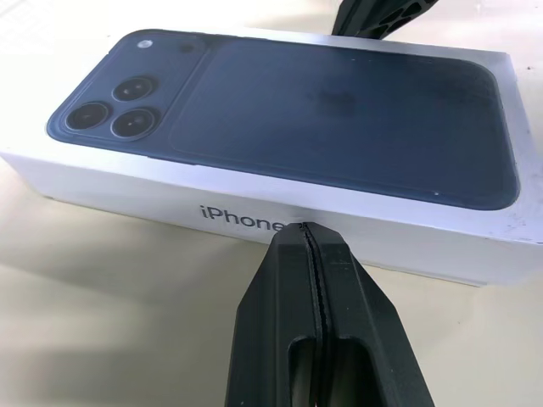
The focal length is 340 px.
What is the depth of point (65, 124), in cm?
11.1
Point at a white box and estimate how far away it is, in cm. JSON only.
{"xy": [470, 246], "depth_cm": 8.6}
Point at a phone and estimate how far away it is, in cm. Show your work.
Position in the image: (234, 123)
Edges: (90, 74), (507, 141)
Span in pixels = √((507 − 90)² + (141 − 74)²) = 422 px
Physical span ≈ 14.7 cm
Distance from the camera = focal length × physical span ÷ span in pixels = 340 × 14.7 ÷ 422 = 11.8 cm
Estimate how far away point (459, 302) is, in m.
0.108
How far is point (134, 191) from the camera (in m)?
0.102
